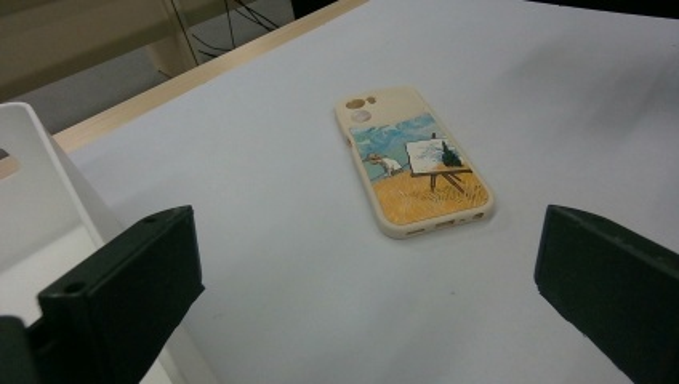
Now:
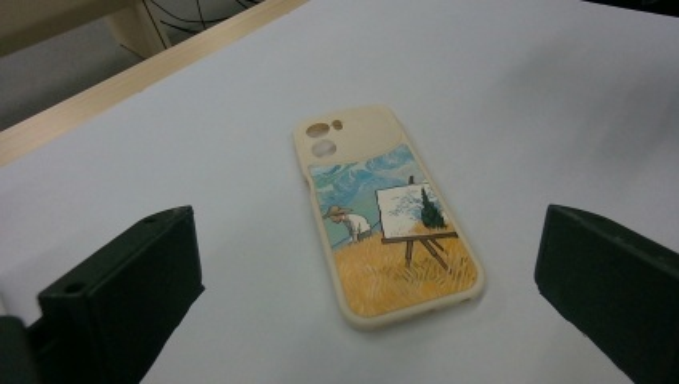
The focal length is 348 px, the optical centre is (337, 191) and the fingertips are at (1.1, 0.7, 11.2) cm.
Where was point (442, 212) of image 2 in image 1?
[459, 156]
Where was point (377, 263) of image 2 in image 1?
[407, 189]
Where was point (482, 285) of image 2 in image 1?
[493, 205]
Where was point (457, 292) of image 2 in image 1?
[472, 207]
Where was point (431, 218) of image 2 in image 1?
[450, 160]
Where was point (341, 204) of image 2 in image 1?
[377, 152]
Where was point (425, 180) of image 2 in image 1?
[444, 136]
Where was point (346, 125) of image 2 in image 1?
[378, 100]
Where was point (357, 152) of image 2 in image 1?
[389, 118]
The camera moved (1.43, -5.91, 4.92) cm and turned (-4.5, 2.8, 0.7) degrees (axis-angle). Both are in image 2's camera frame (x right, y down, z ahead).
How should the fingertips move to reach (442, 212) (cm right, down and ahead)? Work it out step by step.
Match in image 1: (459, 156)
Lens distortion: small
With the camera's turn undone = (459, 156) rotated by (4.5, -2.8, -0.7) degrees = (441, 128)
Parallax in y = 128 - 212 = -84 px
Pixels from centre = 128 - 191 = -63 px
Depth = (focal length * move down - pixels from centre * move ahead) / parallax = (348 * (-5.91) - (-63) * 4.92) / (-84) = (-2056.68 - (-309.96)) / (-84) = -1746.72 / (-84) = 20.8 cm
Right of the camera = (x - centre x) * depth / focal length = (442 - 337) * 20.8 / 348 = 6.3 cm
Down from the camera = (y - centre y) * depth / focal length = (212 - 191) * 20.8 / 348 = 1.3 cm
From the fingertips = (right, down, depth) - fingertips = (6.3, 1.3, 20.8) - (1.1, 0.7, 11.2) = (5.2, 0.6, 9.6) cm
Would closing now pinch that exact spot? no
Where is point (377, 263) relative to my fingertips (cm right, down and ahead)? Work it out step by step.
Match in image 1: (407, 189)
Lens distortion: small
With the camera's turn undone = (407, 189) rotated by (4.5, -2.8, -0.7) degrees = (389, 161)
Parallax in y = 161 - 263 = -102 px
Pixels from centre = 161 - 191 = -30 px
Depth = (focal length * move down - pixels from centre * move ahead) / parallax = (348 * (-5.91) - (-30) * 4.92) / (-102) = (-2056.68 - (-147.6)) / (-102) = -1909.08 / (-102) = 18.7 cm
Right of the camera = (x - centre x) * depth / focal length = (377 - 337) * 18.7 / 348 = 2.1 cm
Down from the camera = (y - centre y) * depth / focal length = (263 - 191) * 18.7 / 348 = 3.9 cm
From the fingertips = (right, down, depth) - fingertips = (2.1, 3.9, 18.7) - (1.1, 0.7, 11.2) = (1.0, 3.2, 7.5) cm
Would closing now pinch that exact spot? no
